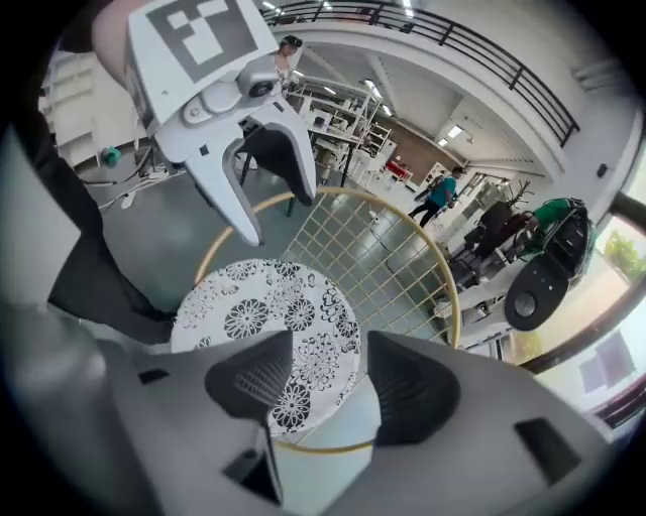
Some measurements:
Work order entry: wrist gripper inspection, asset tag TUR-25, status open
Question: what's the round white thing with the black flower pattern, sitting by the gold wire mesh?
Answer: Looks like a round cushion or padded seat top

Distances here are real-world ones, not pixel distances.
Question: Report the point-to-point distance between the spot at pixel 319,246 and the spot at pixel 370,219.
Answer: about 1.031 metres

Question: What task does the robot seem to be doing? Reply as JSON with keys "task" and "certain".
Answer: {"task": "handling a round gold wire-mesh item with a patterned round piece, using two grippers", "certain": false}

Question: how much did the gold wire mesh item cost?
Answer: Can't tell from the photo

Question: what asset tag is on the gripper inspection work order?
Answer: The asset tag on that work order is TUR-25.

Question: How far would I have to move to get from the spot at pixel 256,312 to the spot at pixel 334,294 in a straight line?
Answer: about 0.210 metres

